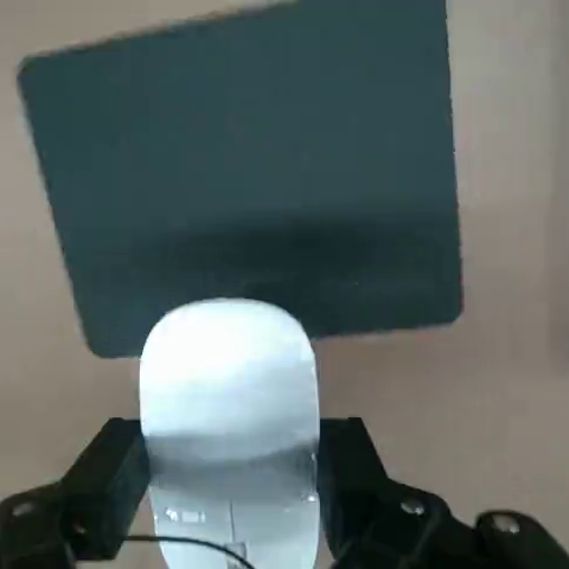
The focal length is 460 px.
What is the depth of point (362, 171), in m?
0.216
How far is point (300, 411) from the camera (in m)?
0.130
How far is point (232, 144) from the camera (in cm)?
22.0
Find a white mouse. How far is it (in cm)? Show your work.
Location: (228, 366)
Edges: (145, 433), (318, 433)
Size in pixels = 318 − 145 = 173 px
Actual size ≈ 5.0 cm
Depth = focal length × actual size ÷ size in pixels = 460 × 5.0 ÷ 173 = 13.3 cm
